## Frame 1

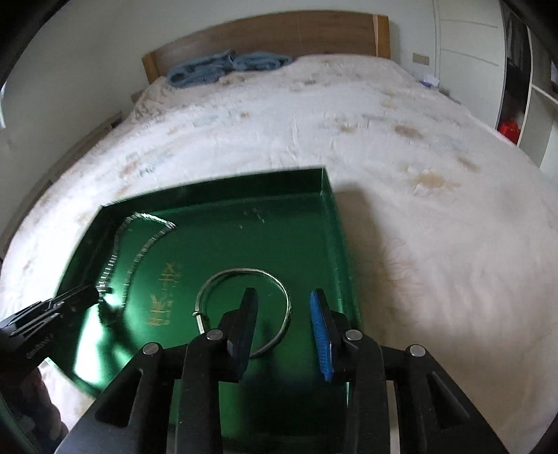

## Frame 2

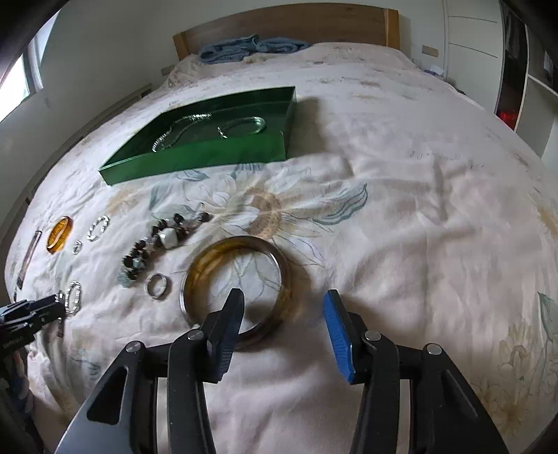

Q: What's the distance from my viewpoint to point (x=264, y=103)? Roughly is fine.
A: Approximately 35 cm.
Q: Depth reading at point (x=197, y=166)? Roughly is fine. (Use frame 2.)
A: 23 cm, roughly.
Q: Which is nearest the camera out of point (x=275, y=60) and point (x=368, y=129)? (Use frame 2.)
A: The closer one is point (x=368, y=129).
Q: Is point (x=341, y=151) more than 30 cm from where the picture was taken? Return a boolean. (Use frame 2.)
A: false
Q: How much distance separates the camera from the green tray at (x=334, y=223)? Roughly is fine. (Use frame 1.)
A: Close to 16 cm.
